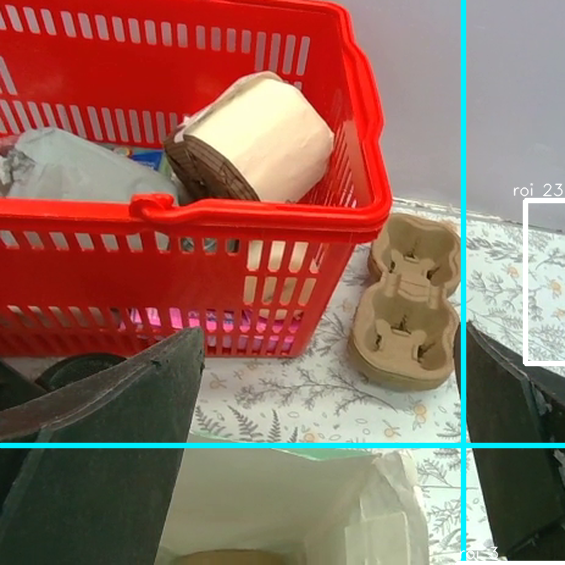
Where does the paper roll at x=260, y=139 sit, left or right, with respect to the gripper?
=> Left
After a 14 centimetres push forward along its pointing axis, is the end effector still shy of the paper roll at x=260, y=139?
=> Yes
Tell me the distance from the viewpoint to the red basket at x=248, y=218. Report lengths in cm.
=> 28.5 centimetres
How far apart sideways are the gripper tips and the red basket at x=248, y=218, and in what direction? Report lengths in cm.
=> Left by 4.9 centimetres
